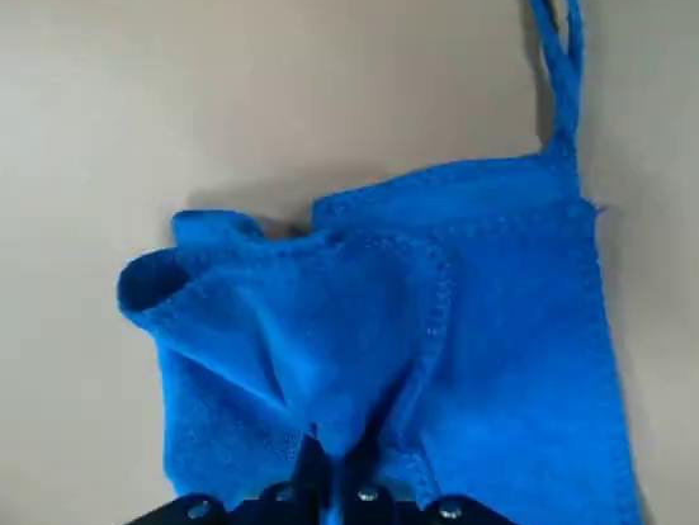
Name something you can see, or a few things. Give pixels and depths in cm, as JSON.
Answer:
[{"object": "bright blue dishcloth", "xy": [466, 341], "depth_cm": 14.4}]

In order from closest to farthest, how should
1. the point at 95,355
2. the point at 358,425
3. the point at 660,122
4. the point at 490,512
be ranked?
1. the point at 490,512
2. the point at 660,122
3. the point at 358,425
4. the point at 95,355

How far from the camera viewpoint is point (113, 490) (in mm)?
187

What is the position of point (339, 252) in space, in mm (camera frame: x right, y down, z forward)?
(-3, -3, 139)

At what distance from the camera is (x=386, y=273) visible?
0.462 ft

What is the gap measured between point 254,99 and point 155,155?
3.7 cm

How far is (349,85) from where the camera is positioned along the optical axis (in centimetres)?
13.6

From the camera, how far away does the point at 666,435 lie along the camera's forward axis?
13.7cm

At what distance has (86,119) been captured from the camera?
155mm

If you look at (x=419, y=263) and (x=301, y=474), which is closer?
(x=301, y=474)

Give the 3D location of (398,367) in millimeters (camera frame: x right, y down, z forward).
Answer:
(15, 31, 144)

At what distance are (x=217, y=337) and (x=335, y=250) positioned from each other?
0.144ft

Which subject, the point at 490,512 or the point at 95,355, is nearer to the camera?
the point at 490,512

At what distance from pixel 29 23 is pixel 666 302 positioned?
0.201 m

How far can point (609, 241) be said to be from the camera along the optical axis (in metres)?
0.130

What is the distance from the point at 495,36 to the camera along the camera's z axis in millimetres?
125

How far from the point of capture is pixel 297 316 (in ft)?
0.462

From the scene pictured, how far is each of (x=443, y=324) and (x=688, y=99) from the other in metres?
0.084
